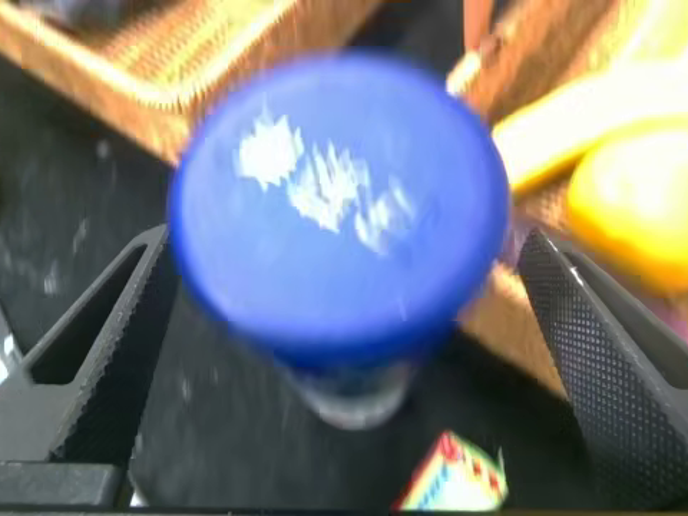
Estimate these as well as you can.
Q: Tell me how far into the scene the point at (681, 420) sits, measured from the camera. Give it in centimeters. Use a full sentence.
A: The point at (681, 420) lies at roughly 8 centimeters from the camera.
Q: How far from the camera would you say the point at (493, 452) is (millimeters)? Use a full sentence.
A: Looking through the camera, the point at (493, 452) is about 209 millimeters away.
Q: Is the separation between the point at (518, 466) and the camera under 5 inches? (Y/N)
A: N
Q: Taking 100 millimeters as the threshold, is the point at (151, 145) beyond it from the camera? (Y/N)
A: Y
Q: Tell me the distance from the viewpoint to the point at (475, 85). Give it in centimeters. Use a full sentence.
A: The distance from the camera to the point at (475, 85) is 21 centimeters.
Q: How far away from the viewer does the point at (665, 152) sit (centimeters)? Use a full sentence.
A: The point at (665, 152) has a depth from the camera of 19 centimeters.
